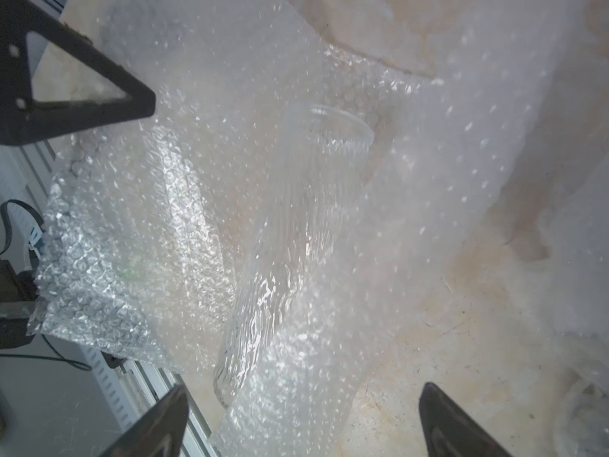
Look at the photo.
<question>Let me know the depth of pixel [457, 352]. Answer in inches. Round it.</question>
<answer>Approx. 8 inches</answer>
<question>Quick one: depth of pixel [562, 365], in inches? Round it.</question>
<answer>Approx. 7 inches</answer>
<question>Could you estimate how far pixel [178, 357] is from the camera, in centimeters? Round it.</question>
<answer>Approx. 29 centimeters</answer>
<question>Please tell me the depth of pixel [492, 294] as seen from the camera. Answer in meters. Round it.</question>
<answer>Approx. 0.19 meters</answer>
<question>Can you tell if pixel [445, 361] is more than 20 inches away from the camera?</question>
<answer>No</answer>
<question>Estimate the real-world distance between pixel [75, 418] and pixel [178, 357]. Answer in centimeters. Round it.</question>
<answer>Approx. 24 centimeters</answer>
